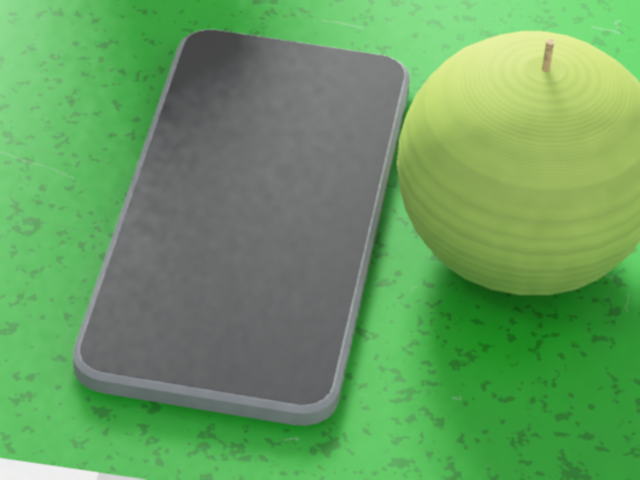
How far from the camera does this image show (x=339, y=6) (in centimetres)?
77.6

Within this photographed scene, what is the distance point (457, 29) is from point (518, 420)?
17.3 cm

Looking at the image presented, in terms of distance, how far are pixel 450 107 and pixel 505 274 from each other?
0.05m

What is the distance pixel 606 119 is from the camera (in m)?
0.64

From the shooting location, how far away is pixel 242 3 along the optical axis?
2.541ft

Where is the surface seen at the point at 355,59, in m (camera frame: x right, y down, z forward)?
(0.012, -0.058, 0.744)

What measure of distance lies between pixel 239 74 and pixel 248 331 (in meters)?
0.11

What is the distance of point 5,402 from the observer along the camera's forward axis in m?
0.64

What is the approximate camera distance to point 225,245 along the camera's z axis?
0.68m

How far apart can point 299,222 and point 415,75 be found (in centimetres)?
8.9

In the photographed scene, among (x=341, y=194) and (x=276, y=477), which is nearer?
(x=276, y=477)

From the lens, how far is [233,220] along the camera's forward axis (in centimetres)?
68.8

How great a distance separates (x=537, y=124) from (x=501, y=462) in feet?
0.31

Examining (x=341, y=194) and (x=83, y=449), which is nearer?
(x=83, y=449)

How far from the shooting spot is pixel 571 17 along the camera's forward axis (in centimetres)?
77.8

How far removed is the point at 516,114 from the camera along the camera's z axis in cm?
63.6

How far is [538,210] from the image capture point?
635mm

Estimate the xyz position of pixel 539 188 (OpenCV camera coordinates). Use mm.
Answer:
(61, -14, 633)

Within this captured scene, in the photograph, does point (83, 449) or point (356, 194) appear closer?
point (83, 449)

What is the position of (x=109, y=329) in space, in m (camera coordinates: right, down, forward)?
(-0.060, 0.025, 0.654)

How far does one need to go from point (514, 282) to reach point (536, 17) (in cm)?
15.2
